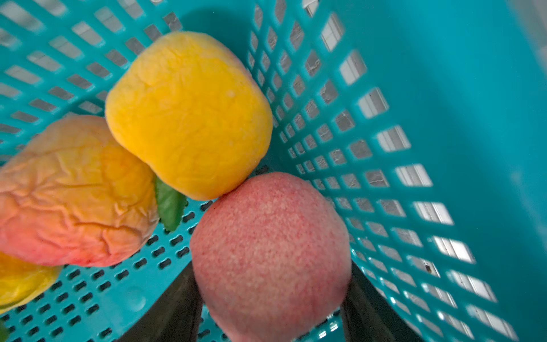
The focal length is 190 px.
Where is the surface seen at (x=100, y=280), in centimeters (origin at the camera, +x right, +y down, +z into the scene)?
(-12.4, 7.8, 14.0)

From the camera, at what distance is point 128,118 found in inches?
2.82

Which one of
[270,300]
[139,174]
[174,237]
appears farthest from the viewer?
[174,237]

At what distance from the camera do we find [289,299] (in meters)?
0.067

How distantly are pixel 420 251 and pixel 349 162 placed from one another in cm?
3.9

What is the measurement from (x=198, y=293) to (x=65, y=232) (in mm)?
57

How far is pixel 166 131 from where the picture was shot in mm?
73

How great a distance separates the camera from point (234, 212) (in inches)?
3.12

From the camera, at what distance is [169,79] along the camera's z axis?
2.83 inches

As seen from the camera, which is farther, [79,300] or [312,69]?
[79,300]

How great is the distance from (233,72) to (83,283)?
0.182 meters

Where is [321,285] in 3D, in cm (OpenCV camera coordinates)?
(1.9, 4.0, 6.9)

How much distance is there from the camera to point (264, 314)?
0.066m

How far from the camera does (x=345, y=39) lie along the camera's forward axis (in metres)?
0.051

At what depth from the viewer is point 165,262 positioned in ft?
0.462

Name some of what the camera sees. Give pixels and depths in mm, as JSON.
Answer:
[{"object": "teal basket", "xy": [443, 89], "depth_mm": 39}]

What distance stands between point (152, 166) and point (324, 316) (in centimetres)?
8.6

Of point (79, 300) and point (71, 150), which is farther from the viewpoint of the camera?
point (79, 300)
